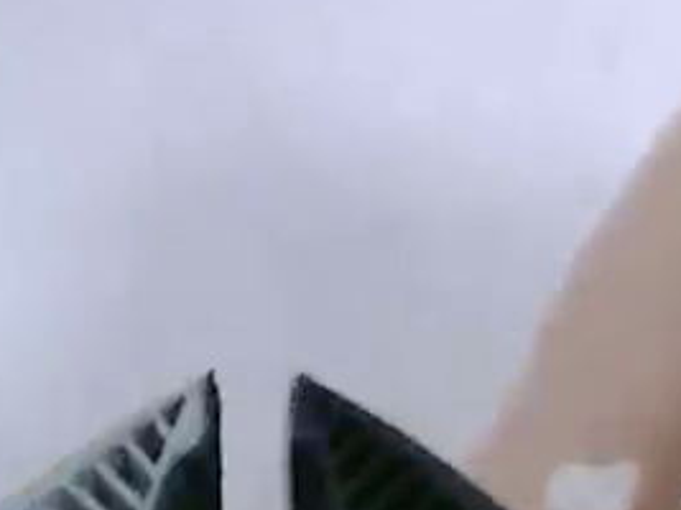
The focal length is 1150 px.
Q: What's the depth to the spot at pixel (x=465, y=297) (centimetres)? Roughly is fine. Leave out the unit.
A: 31
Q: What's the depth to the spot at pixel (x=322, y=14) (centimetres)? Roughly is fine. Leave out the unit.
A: 33
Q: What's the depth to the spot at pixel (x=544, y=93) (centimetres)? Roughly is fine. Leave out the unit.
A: 31
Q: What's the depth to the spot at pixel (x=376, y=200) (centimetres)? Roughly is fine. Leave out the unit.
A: 32
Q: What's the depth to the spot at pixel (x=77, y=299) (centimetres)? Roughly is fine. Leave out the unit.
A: 33
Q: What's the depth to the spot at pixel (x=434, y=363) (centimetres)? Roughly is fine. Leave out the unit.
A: 30
